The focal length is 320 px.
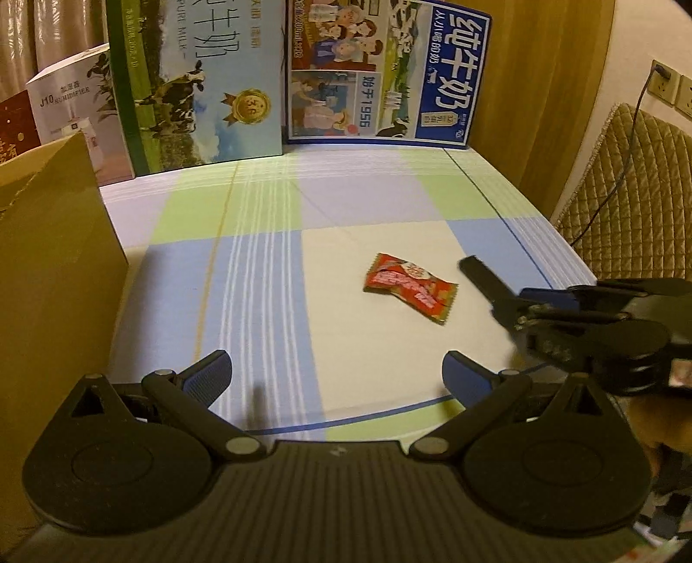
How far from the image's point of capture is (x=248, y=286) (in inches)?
9.37

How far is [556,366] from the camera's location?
131 mm

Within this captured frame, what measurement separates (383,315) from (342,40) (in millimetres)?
339

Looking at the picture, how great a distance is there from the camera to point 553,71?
1.546ft

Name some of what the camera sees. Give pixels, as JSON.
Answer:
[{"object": "brown cardboard box", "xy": [52, 277]}]

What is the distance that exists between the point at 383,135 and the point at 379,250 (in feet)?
0.783

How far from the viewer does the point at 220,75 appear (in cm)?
29.9

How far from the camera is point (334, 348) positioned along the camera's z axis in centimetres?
20.6

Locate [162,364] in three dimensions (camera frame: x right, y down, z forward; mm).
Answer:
(-116, 60, 186)

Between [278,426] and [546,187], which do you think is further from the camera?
[546,187]

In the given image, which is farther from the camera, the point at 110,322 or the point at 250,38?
the point at 250,38

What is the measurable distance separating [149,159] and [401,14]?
1.218ft

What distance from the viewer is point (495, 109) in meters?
0.522

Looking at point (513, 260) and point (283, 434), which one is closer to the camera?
point (283, 434)

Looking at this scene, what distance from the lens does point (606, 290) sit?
0.157 m

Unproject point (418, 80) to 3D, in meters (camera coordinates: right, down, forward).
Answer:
(0.111, -0.265, 0.376)

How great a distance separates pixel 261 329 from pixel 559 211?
0.881 meters

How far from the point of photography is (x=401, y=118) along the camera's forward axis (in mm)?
416
